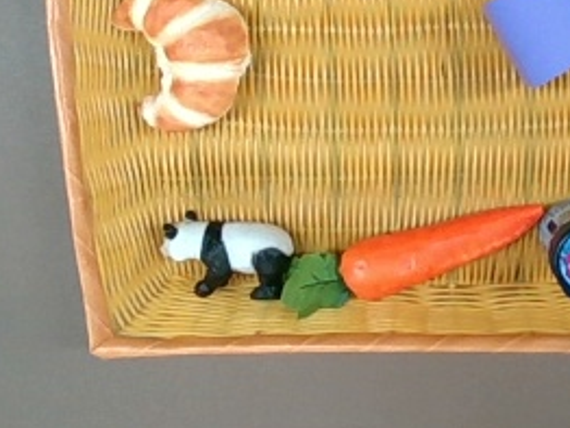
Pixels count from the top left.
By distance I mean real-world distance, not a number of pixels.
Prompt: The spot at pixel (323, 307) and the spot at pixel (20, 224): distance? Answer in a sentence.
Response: Taking depth into account, the spot at pixel (323, 307) and the spot at pixel (20, 224) are 0.228 meters apart.

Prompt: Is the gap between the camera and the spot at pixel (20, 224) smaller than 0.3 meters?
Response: no

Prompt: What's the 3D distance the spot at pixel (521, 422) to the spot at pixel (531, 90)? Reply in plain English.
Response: Straight-line distance, the spot at pixel (521, 422) to the spot at pixel (531, 90): 0.242 meters.

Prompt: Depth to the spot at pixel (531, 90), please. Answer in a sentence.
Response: From where the picture was taken, the spot at pixel (531, 90) is about 0.550 meters away.

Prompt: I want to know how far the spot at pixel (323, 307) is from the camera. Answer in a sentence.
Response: The camera's distance to the spot at pixel (323, 307) comes out to 0.575 meters.

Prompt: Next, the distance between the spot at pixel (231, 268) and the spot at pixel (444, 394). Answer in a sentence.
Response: A string stretched from the spot at pixel (231, 268) to the spot at pixel (444, 394) would measure 0.178 meters.

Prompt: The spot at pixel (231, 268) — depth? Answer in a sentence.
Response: From the lens, the spot at pixel (231, 268) is about 0.590 meters away.

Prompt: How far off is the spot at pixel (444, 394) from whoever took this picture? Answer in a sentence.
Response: The camera's distance to the spot at pixel (444, 394) comes out to 0.606 meters.

